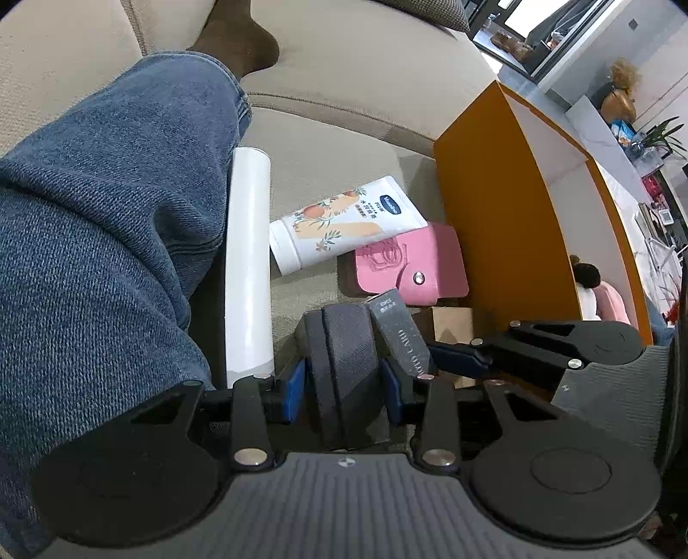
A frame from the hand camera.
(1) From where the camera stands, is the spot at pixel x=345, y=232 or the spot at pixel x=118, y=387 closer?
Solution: The spot at pixel x=118, y=387
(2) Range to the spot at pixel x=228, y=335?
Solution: 0.136 m
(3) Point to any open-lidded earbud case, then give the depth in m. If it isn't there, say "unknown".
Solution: unknown
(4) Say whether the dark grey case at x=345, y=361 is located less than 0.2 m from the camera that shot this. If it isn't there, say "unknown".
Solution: Yes
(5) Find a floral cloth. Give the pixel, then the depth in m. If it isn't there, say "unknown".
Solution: unknown
